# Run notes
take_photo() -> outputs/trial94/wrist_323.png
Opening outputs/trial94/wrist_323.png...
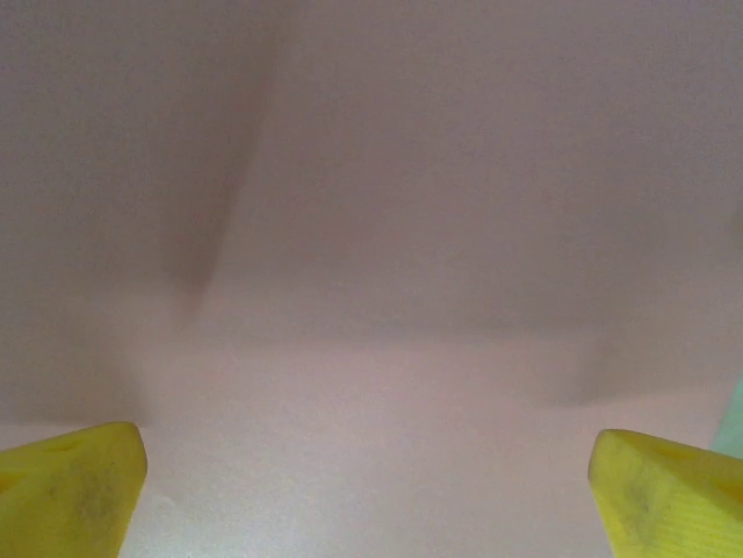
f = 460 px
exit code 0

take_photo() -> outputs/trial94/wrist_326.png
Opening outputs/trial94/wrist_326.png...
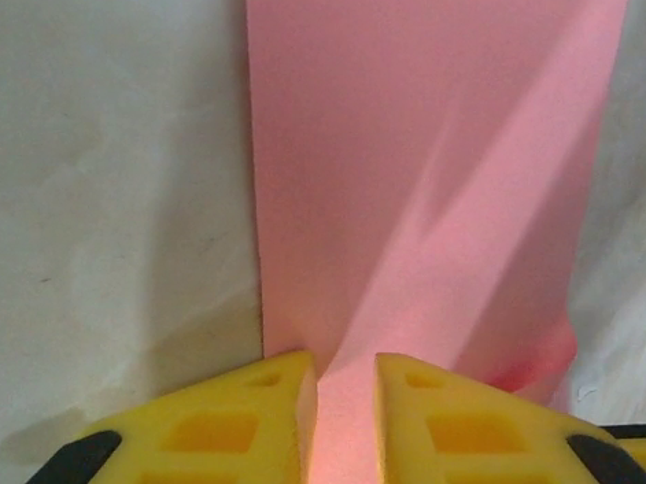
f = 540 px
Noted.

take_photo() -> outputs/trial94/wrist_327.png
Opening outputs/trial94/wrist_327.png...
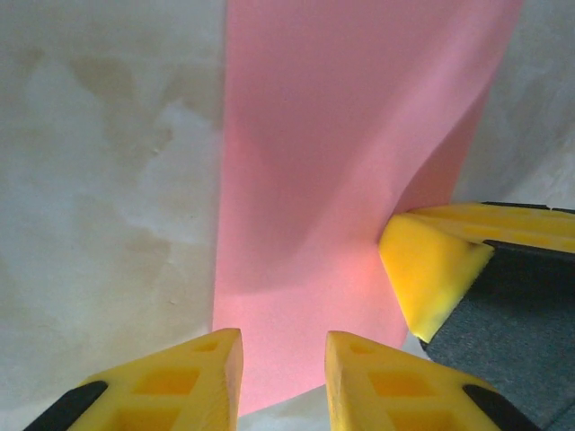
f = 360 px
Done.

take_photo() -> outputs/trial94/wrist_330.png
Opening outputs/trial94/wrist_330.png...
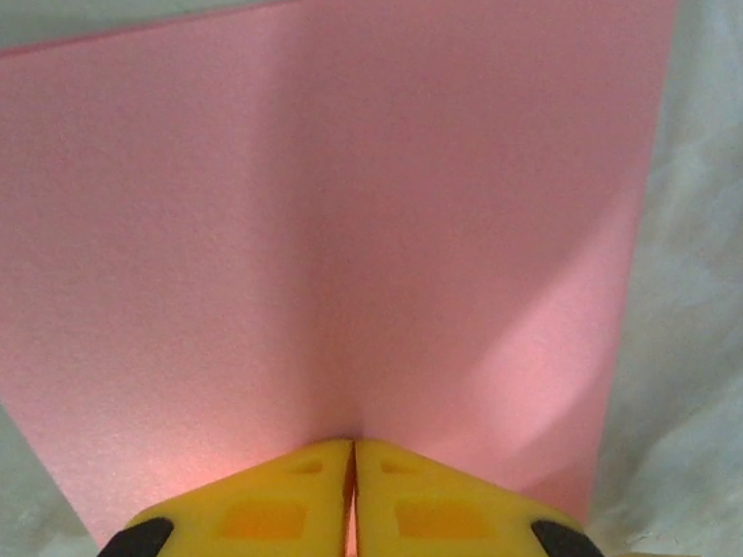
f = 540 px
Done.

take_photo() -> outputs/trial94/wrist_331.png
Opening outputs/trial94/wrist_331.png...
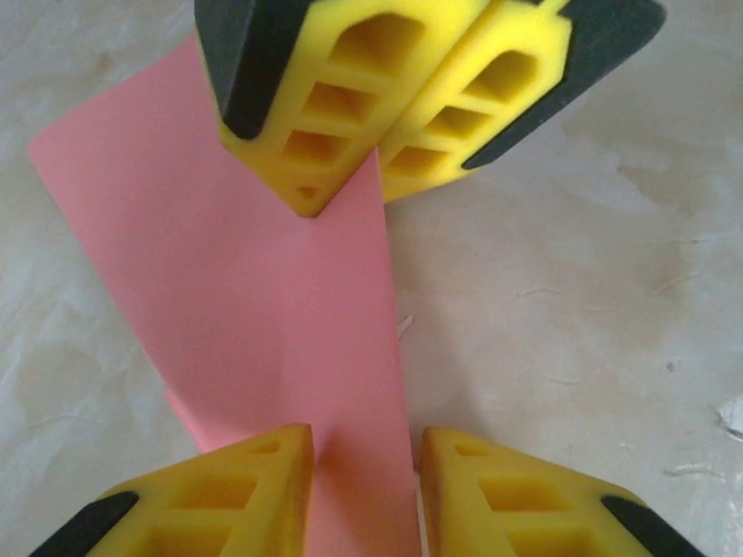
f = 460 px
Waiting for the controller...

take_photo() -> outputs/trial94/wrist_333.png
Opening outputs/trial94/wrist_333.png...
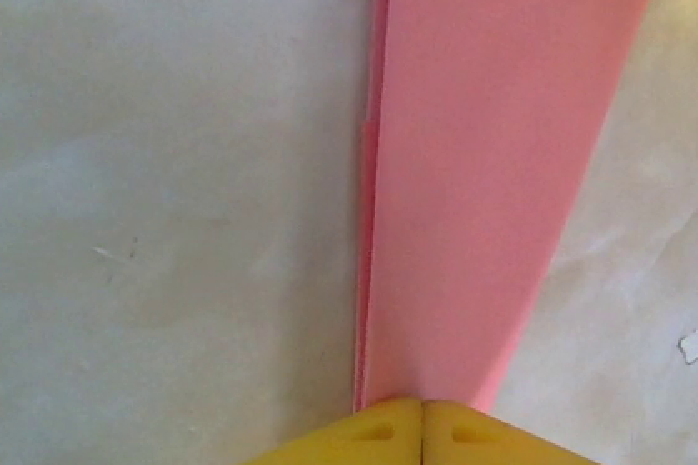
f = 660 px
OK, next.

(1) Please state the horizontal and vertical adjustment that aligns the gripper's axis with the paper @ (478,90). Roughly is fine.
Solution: right 1 centimeter; up 5 centimeters
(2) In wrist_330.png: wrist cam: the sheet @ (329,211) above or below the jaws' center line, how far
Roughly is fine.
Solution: up 5 centimeters
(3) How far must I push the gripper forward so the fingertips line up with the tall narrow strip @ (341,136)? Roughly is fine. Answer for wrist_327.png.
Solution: about 3 centimeters
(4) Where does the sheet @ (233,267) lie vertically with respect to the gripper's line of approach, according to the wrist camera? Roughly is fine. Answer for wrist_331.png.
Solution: up 2 centimeters
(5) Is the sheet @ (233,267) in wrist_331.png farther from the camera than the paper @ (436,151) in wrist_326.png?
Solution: yes
